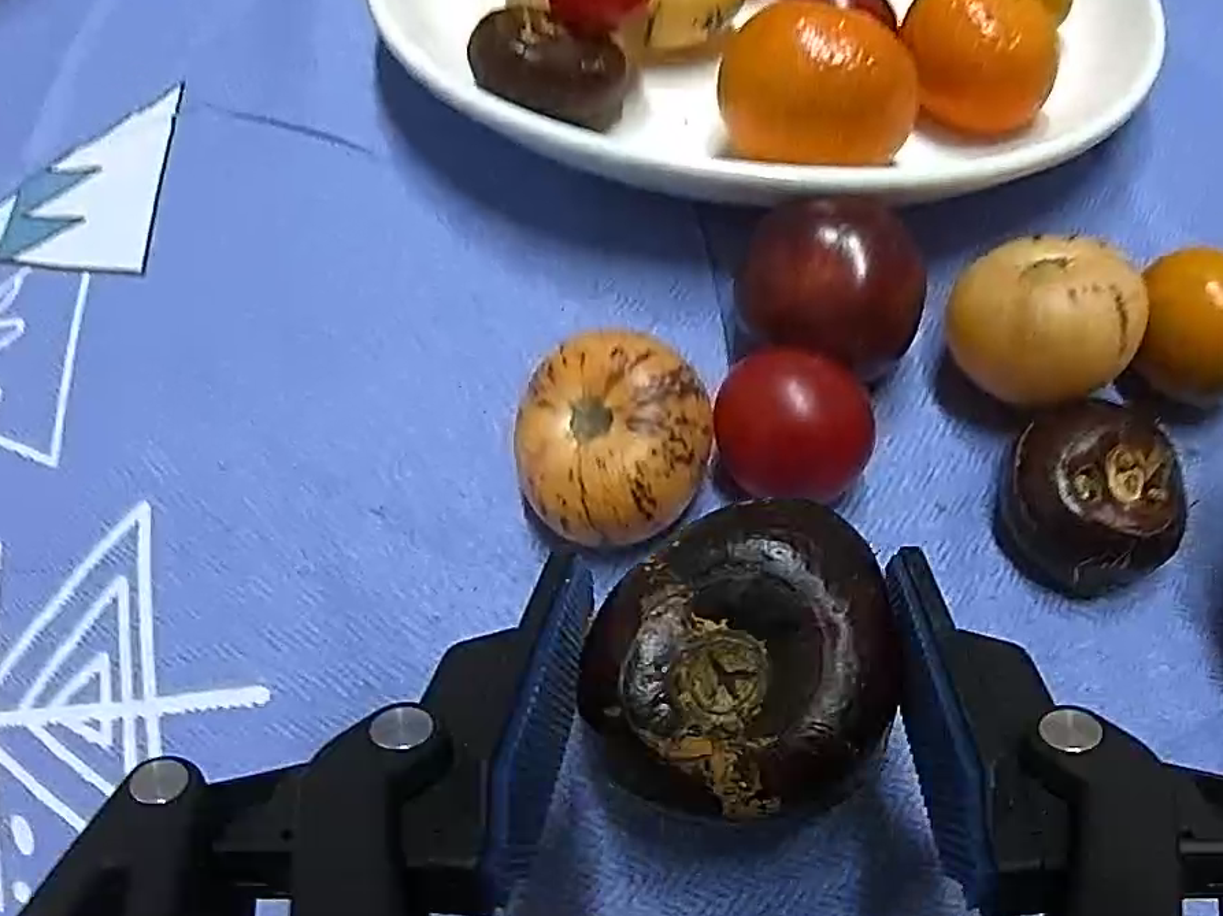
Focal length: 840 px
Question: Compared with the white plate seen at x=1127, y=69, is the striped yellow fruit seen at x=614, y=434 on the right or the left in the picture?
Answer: left

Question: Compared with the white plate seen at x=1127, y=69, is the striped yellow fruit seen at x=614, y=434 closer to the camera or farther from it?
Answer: closer

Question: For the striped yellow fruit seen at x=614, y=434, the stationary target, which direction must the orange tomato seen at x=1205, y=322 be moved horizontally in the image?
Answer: left

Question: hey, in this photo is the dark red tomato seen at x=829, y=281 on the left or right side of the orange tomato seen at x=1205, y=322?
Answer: left

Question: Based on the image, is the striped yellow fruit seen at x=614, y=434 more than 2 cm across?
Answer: yes

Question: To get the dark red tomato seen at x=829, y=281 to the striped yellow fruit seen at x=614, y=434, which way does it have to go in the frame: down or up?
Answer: down

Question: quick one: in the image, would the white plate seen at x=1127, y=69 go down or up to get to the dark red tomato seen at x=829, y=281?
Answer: down

